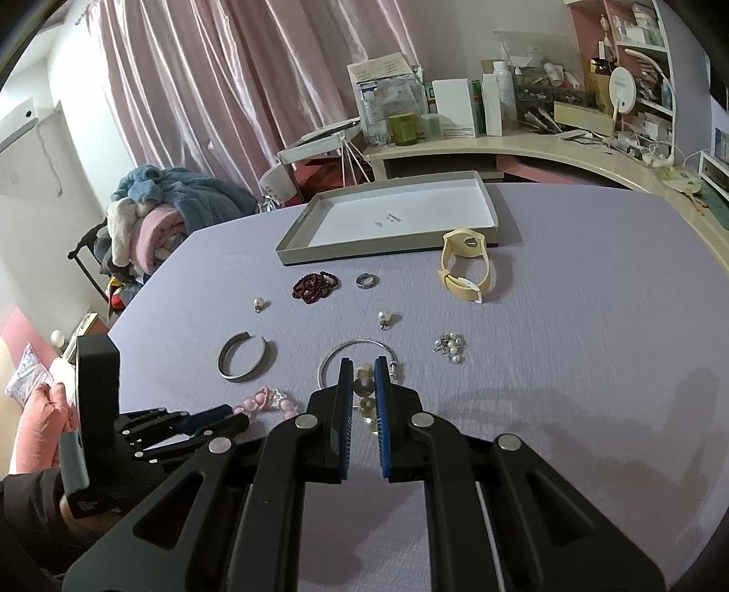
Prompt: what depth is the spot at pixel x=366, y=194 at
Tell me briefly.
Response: That's 48.6 cm.

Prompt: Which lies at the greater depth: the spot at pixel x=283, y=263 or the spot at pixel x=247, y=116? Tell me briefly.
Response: That would be the spot at pixel x=247, y=116.

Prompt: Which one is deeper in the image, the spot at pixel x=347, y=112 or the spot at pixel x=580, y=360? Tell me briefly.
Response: The spot at pixel x=347, y=112, it's more distant.

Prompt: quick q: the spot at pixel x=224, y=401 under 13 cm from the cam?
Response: no

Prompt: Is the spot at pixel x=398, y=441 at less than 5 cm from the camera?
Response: no

